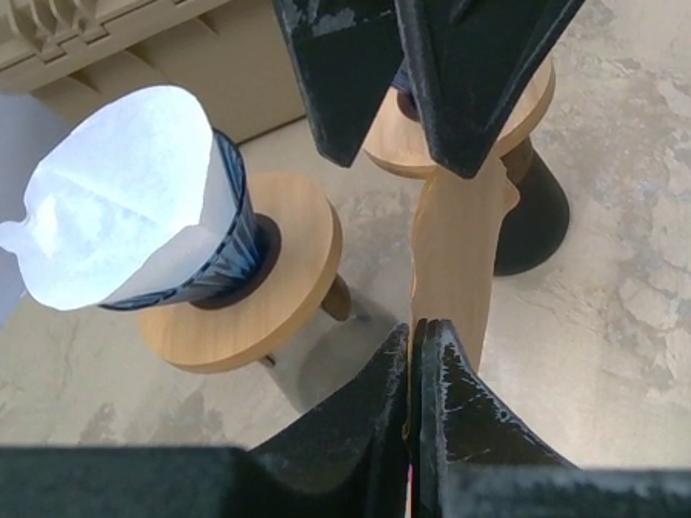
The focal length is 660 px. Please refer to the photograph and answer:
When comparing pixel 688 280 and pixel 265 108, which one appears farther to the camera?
pixel 265 108

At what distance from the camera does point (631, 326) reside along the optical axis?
0.388 m

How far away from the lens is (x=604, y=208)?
445mm

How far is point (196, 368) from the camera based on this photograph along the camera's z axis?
1.121 ft

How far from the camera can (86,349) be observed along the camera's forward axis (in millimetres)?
609

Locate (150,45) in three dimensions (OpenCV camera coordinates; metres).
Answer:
(-0.157, -0.175, 0.565)

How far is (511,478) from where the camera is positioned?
0.033 metres

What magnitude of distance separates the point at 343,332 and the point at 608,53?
13.08 inches

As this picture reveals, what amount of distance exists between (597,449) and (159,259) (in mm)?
253

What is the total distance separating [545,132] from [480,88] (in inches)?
15.02

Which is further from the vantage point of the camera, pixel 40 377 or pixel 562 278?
pixel 40 377

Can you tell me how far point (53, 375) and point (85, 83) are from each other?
24.7 centimetres

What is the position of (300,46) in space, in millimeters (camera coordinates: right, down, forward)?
(-15, -76, 238)

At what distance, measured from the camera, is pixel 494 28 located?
15.0cm

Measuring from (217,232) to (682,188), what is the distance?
12.43 inches

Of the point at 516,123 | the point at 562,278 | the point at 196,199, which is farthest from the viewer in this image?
the point at 562,278

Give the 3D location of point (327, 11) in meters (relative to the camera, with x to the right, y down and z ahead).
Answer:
(-0.006, -0.089, 0.239)

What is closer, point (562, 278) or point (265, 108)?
point (562, 278)

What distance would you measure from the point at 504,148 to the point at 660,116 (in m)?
0.213

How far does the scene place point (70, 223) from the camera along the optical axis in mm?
313

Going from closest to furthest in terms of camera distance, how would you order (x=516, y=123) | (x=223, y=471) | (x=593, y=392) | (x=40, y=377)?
1. (x=223, y=471)
2. (x=516, y=123)
3. (x=593, y=392)
4. (x=40, y=377)

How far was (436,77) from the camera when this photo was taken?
0.151m

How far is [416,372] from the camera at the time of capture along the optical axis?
11.3 cm
